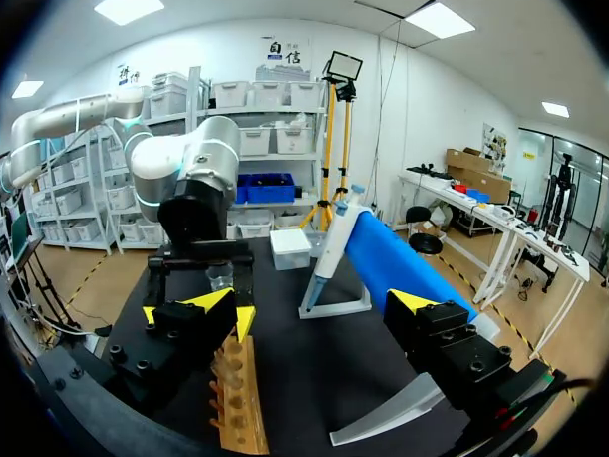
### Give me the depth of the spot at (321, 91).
The depth is 1.53 m.

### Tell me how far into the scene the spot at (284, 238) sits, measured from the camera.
The camera is 0.63 m from the spot at (284, 238).

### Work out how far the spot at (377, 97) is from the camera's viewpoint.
2.11 m or so.

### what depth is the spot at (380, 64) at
1.91 m.

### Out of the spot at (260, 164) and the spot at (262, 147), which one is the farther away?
The spot at (260, 164) is further away.

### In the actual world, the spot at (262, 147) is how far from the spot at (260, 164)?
~0.66 m

